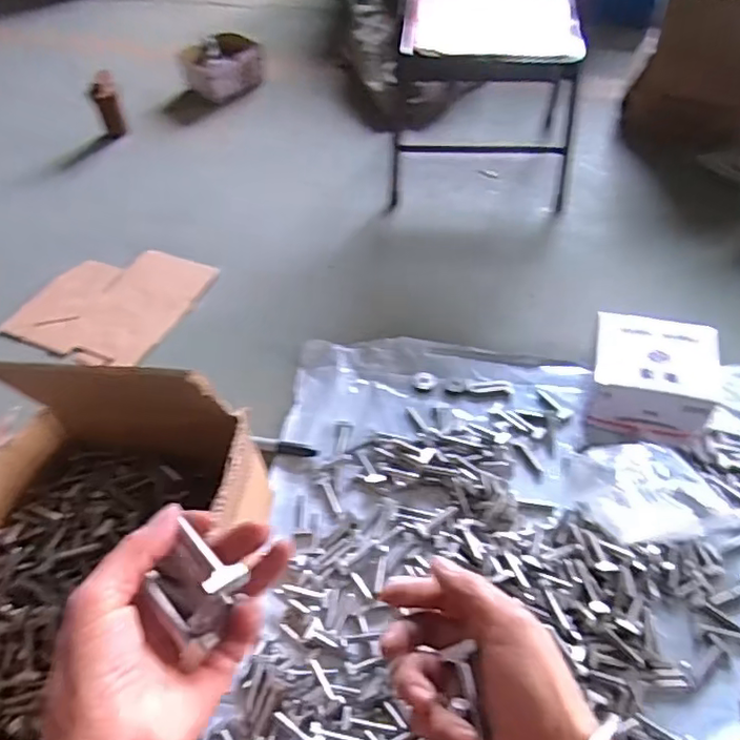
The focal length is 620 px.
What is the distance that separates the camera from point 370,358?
925mm

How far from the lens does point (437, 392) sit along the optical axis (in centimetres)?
88.5

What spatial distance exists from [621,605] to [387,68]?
120.9 cm

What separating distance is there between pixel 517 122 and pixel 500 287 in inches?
20.29

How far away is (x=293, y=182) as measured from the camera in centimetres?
123.0

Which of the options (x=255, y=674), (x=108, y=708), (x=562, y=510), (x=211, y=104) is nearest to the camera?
(x=108, y=708)

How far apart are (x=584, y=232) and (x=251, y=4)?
1.56m

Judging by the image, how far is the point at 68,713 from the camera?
0.25 m

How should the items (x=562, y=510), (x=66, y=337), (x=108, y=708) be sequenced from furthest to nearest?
(x=66, y=337)
(x=562, y=510)
(x=108, y=708)

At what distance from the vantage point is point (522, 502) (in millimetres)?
772

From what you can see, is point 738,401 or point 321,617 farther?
point 738,401

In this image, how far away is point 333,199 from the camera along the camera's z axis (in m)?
1.19

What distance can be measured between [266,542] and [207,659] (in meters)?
0.06

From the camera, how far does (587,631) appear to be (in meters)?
0.64

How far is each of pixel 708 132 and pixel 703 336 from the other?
1.949 feet

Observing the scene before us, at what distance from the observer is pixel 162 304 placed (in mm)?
1049

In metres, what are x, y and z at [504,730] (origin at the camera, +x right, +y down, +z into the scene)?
(0.063, 0.169, 0.292)

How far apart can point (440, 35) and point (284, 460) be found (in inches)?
32.00

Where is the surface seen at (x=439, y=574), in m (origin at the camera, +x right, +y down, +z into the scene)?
(0.038, 0.112, 0.343)

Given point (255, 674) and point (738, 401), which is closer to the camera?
point (255, 674)

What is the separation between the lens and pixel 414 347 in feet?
3.06

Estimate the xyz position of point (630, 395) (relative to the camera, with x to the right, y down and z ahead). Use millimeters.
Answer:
(324, 32, 777)

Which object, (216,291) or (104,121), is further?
(104,121)
